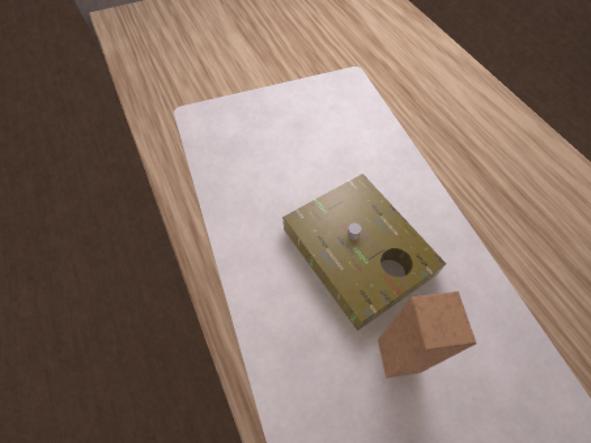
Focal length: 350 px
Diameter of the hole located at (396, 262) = 3.1 centimeters
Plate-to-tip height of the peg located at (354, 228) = 1.2 centimeters
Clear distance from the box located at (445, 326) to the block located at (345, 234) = 1.7 centimeters
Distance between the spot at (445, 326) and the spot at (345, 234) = 15.5 centimeters
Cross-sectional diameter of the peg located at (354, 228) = 1.2 centimeters
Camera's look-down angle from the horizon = 58°
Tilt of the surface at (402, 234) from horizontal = 0°
